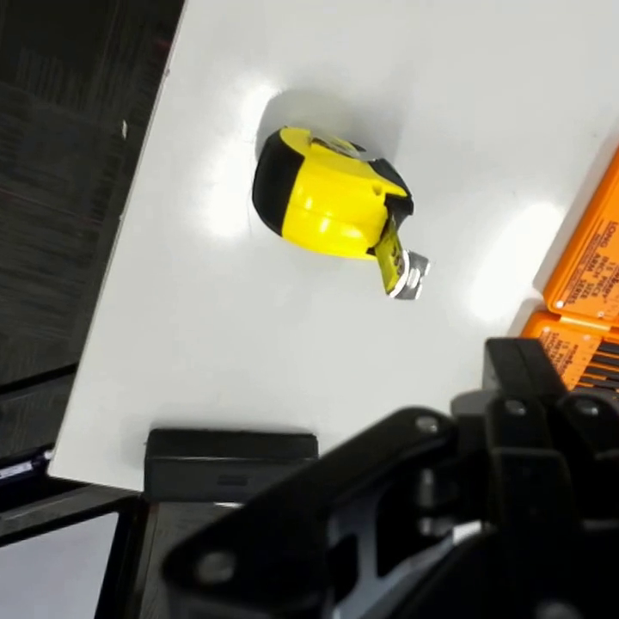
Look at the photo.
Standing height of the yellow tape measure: 115 millimetres.
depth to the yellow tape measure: 313 millimetres.
